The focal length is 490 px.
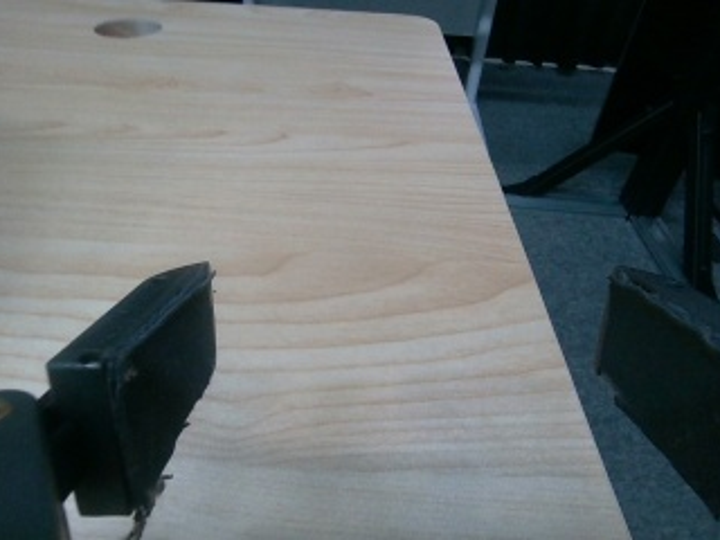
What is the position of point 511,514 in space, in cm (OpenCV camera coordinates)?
(3.8, 6.1, 12.2)

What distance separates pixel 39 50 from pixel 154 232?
0.239 metres

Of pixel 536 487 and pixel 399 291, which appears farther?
pixel 399 291

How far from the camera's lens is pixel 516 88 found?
1.931 m

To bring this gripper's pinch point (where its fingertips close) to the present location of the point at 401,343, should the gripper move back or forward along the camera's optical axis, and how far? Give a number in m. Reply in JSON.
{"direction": "forward", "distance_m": 0.049}

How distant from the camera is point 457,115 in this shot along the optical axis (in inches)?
11.60

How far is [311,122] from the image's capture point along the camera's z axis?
0.907 ft

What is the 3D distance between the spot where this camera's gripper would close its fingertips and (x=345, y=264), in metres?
0.078

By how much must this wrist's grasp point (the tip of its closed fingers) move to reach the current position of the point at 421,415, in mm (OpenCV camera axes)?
(10, 36, 29)

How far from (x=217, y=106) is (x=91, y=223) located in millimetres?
120

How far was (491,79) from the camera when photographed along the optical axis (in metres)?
1.997

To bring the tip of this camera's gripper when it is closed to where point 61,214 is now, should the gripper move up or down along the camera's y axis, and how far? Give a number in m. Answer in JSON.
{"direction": "up", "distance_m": 0.029}

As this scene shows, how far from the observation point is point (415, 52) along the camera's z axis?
37.4cm

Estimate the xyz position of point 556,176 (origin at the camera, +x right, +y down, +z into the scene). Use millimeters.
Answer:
(512, -242, 1271)

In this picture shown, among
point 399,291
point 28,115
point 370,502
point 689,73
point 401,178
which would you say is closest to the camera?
point 370,502

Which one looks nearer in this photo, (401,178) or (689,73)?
(401,178)

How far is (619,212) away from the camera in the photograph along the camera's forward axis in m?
1.306

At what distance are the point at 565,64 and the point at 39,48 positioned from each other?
7.076ft

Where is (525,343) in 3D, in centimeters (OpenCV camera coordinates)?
(5.6, 2.5, 16.5)

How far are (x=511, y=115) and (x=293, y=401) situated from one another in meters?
1.788

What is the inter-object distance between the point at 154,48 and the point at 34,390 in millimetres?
293

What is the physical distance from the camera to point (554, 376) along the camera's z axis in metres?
0.155

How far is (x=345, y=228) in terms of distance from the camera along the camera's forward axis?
8.08 inches

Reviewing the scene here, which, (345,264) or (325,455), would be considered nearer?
(325,455)

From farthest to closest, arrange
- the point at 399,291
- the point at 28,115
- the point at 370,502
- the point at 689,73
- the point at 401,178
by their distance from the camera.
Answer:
the point at 689,73 > the point at 28,115 > the point at 401,178 > the point at 399,291 > the point at 370,502

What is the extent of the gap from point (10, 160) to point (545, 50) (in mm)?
2202

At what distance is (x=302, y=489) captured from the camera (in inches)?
4.86
